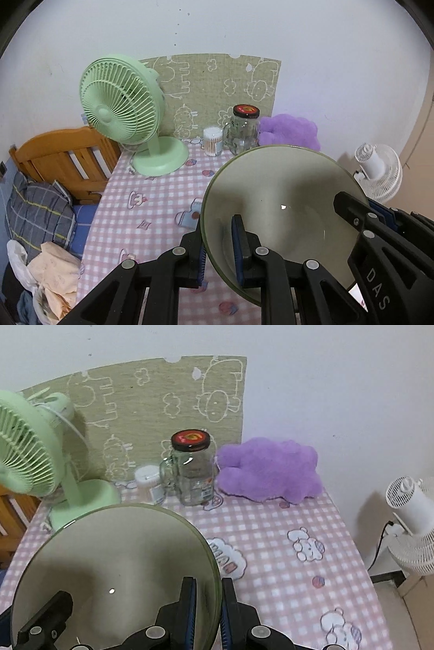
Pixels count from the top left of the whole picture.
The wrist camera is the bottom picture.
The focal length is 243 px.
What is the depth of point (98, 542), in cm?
15.1
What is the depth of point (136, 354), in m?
0.356
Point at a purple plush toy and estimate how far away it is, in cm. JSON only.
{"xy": [270, 474], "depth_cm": 45.2}
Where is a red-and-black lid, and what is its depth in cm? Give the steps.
Position in the image: (191, 440)
Edges: (171, 440), (210, 440)
Span in pixels = 210 − 171 = 39 px
Physical span ≈ 6.7 cm
Distance = focal length × physical span / span in pixels = 243 × 6.7 / 39 = 41.7 cm
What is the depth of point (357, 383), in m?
0.386
